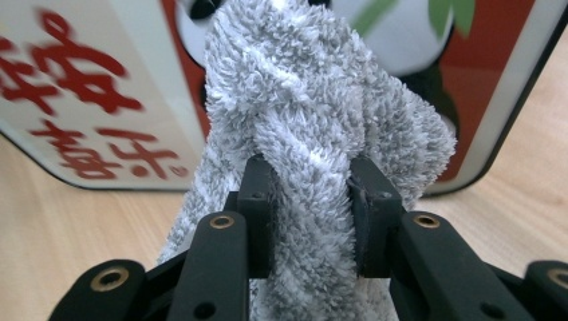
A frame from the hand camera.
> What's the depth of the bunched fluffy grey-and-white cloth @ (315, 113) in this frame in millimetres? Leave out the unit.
87
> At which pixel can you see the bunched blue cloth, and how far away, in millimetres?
Not visible
